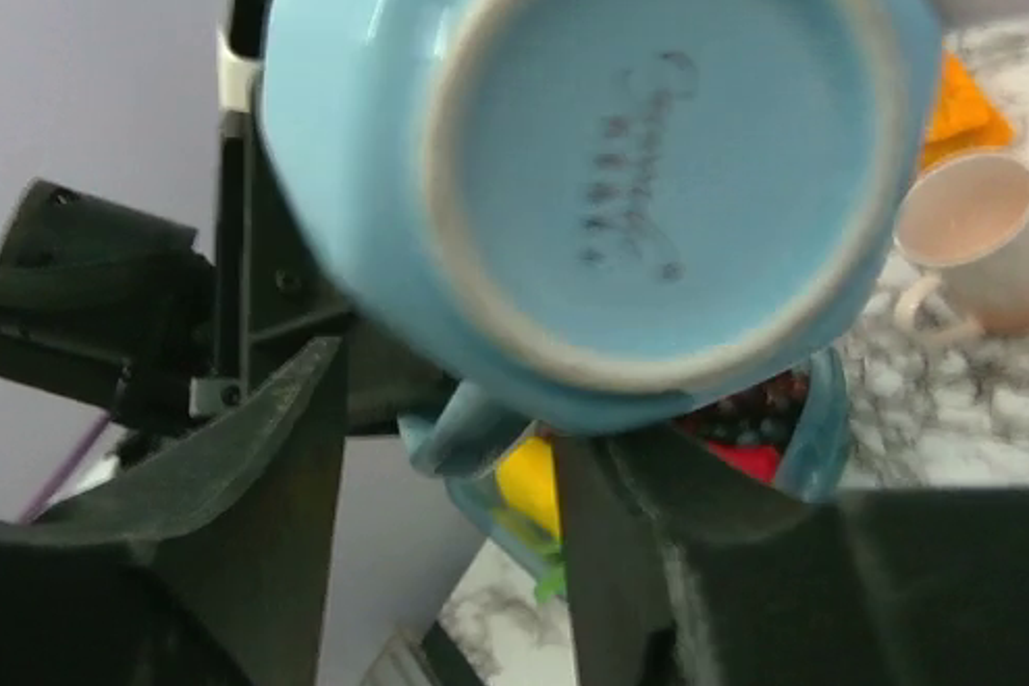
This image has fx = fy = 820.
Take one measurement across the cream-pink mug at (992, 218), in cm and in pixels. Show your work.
True size ≈ 11.5 cm
Edges: (992, 152), (992, 333)
Apparent size = 333 − 152 = 181 px
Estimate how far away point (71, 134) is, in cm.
62.6
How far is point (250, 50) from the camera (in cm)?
25.0
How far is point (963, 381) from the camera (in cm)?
52.8
